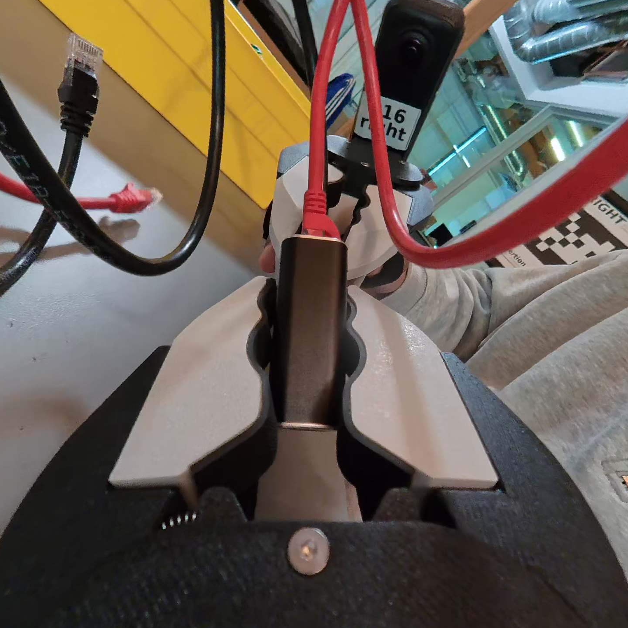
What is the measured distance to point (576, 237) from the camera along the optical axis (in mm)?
778

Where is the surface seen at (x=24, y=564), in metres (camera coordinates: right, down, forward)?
(-0.043, 0.037, 0.053)

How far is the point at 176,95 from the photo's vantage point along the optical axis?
0.316m

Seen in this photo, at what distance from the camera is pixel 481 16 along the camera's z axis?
7.421 feet

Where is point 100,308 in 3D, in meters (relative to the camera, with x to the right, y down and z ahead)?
(-0.094, -0.003, 0.155)

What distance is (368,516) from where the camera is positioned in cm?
20.5

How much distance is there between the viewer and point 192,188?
29.5cm

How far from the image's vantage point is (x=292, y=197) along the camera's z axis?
161mm

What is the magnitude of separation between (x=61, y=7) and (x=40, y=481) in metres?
0.377

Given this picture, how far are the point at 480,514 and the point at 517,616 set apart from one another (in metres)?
0.015

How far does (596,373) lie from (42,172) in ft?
1.182

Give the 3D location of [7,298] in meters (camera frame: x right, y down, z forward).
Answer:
(-0.110, -0.006, 0.127)

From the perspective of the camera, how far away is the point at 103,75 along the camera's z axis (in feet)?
0.938

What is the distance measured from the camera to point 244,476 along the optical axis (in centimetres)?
7.2

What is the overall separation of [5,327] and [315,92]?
13.2 centimetres

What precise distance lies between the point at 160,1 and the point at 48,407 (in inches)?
12.47

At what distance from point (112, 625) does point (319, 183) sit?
4.45 inches

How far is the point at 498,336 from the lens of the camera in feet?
1.204
